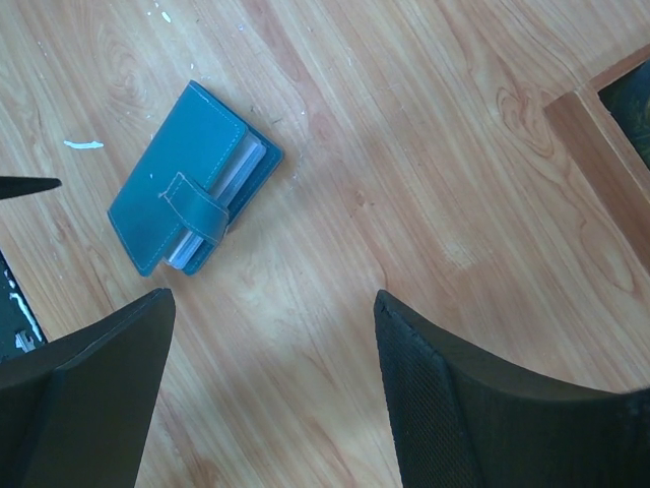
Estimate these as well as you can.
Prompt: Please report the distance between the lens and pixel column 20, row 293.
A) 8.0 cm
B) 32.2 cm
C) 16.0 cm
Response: B)

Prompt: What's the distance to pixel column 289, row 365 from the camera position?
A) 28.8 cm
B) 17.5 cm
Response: A)

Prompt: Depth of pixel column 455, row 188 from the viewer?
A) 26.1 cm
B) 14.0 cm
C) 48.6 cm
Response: A)

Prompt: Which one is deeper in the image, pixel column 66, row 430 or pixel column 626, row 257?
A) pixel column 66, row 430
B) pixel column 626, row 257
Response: B)

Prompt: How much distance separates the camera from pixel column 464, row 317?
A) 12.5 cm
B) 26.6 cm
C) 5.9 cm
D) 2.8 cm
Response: B)

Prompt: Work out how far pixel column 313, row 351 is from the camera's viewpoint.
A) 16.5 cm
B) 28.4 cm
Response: B)

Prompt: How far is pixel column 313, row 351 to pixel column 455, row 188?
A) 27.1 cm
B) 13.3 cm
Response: B)

